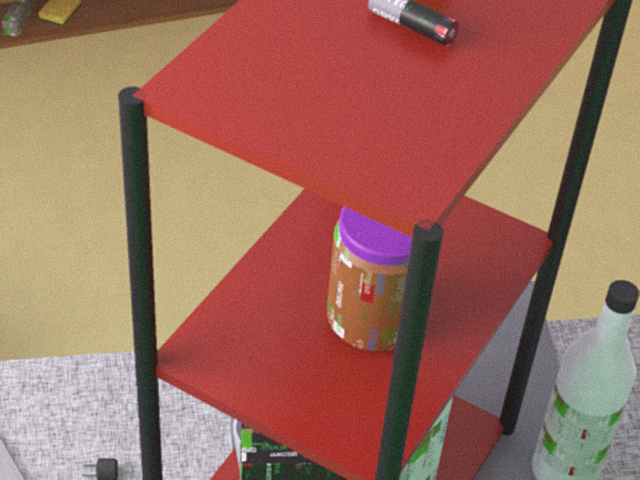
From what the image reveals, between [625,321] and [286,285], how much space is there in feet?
1.110

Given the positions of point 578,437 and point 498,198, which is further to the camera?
point 498,198

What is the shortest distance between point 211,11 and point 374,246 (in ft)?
8.186

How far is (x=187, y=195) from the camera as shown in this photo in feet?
10.052

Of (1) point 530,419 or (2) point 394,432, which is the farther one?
(1) point 530,419

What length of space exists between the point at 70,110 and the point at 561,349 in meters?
1.877

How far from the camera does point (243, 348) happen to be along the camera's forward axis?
3.969 feet

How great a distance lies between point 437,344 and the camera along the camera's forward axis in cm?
122.6

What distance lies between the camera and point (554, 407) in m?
1.430

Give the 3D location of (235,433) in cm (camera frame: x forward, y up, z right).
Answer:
(139.8, -20.0, -8.8)

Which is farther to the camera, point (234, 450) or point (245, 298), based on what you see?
point (234, 450)

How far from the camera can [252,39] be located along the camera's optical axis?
3.364 feet

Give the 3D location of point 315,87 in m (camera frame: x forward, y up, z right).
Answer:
(0.990, 0.112, -0.003)

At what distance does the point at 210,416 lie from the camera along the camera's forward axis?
5.094 feet

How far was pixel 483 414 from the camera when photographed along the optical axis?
1557 millimetres

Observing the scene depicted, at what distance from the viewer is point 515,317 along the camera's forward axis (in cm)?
168.2

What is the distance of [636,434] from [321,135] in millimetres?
778
